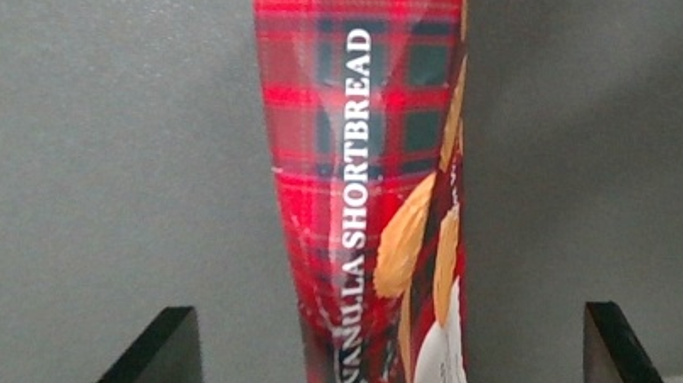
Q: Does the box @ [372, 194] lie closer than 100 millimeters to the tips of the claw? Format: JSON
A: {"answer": true}
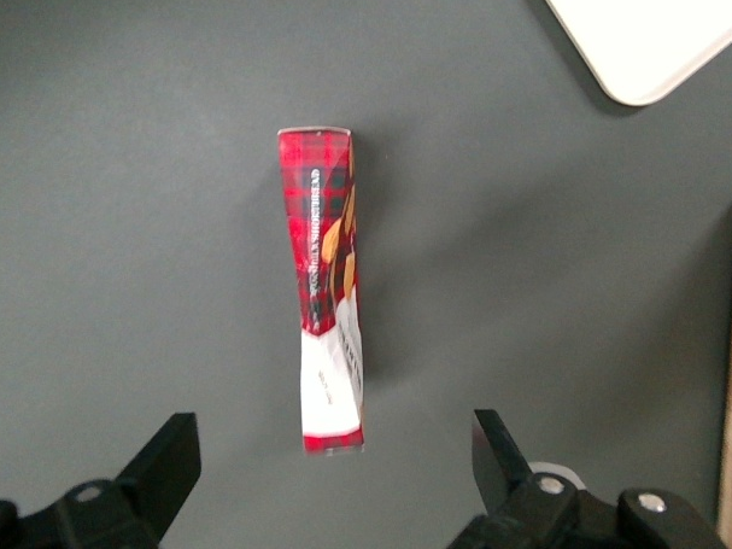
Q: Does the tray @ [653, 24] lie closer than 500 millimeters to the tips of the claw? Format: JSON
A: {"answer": true}
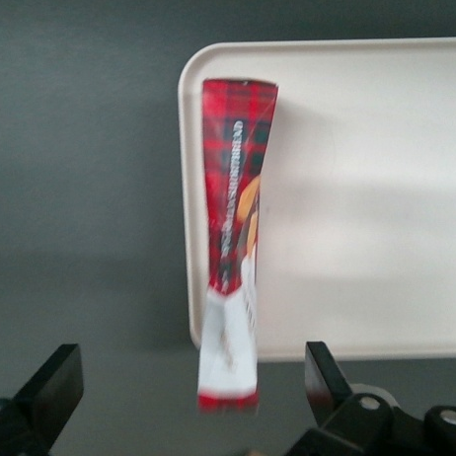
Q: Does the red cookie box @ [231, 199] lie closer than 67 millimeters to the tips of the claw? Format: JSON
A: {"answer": false}
